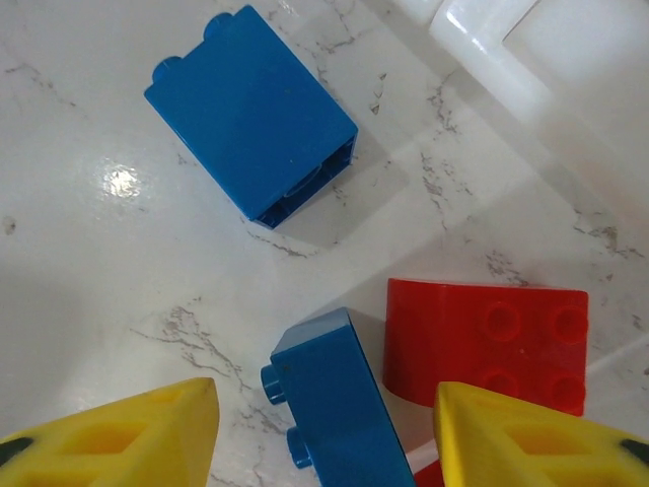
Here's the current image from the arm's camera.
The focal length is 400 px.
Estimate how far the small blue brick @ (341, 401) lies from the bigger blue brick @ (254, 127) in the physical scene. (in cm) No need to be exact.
6 centimetres

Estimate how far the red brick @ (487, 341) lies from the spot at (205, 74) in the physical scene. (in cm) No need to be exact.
9 centimetres

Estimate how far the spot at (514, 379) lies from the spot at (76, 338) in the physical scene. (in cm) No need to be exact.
12 centimetres

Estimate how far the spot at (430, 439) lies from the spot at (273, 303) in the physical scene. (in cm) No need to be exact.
6 centimetres

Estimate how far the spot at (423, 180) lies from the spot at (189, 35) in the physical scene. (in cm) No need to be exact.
8 centimetres

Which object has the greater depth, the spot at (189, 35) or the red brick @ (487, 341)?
the spot at (189, 35)

